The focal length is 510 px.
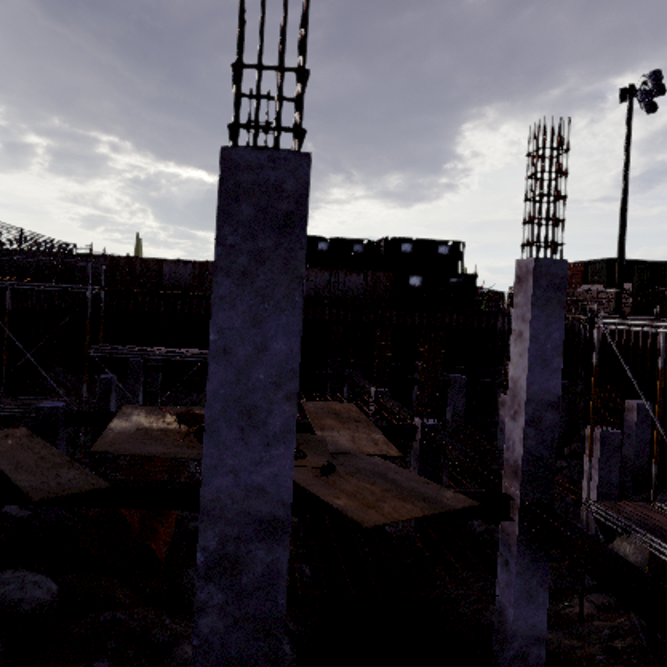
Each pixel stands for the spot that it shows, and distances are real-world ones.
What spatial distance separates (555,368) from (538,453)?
1.47m

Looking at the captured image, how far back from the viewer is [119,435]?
429 inches

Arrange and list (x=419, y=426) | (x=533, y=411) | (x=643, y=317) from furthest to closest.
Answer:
(x=643, y=317) > (x=419, y=426) > (x=533, y=411)

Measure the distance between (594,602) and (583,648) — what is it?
2781mm

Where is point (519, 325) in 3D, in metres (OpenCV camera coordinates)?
(3.21, -0.16, 9.41)

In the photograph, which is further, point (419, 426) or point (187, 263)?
point (187, 263)

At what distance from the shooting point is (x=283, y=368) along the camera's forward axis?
3.39 metres

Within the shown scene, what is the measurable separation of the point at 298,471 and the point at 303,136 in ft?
24.3

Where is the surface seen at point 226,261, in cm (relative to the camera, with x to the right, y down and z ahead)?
(-71, -47, 328)

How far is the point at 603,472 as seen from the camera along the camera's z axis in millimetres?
15084

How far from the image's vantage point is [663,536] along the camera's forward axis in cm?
1046

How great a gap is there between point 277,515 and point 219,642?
35.8 inches

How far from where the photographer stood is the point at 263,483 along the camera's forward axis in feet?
11.2

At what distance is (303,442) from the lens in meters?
11.5

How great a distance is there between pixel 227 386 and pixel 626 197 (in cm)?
2826

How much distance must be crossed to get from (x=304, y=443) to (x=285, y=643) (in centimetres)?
411

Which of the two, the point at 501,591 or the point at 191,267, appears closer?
the point at 501,591

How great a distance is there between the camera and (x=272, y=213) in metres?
3.31

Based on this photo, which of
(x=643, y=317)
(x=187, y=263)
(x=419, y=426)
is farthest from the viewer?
(x=187, y=263)

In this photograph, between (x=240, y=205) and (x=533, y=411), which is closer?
(x=240, y=205)

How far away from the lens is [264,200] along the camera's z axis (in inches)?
130

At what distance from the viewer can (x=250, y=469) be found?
11.1 ft

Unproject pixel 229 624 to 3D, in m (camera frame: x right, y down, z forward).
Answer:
(-0.70, 1.92, 3.44)
